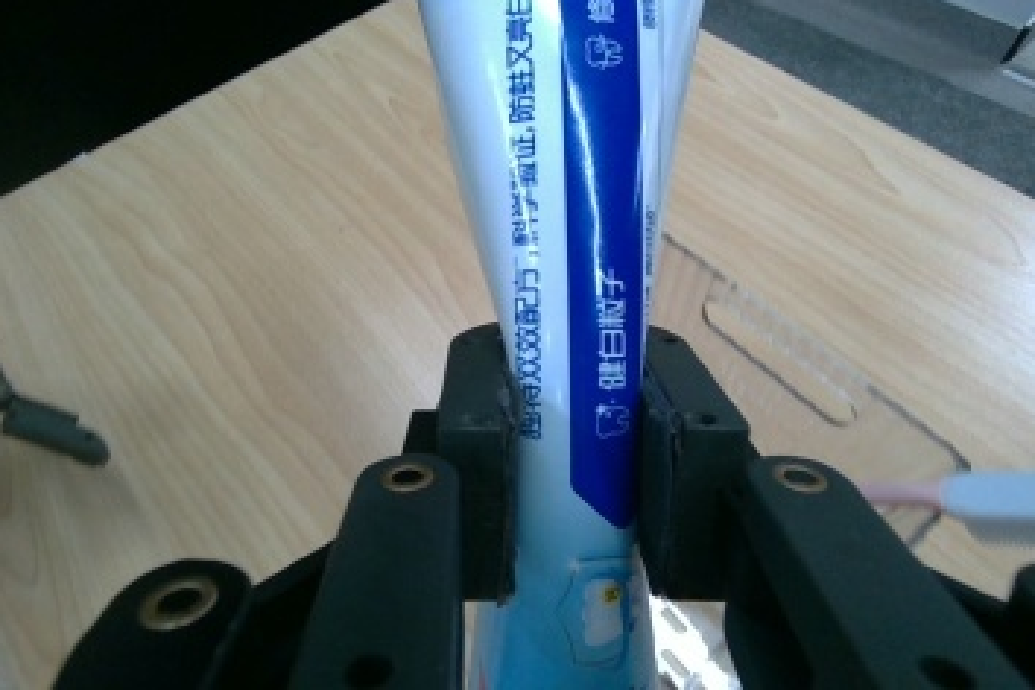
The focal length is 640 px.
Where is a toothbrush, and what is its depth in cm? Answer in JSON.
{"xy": [1030, 504], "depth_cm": 13.5}
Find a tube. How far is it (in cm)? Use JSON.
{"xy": [577, 209], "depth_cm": 7.6}
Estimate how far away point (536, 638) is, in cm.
8.3
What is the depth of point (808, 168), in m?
0.368
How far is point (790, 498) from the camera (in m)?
0.067
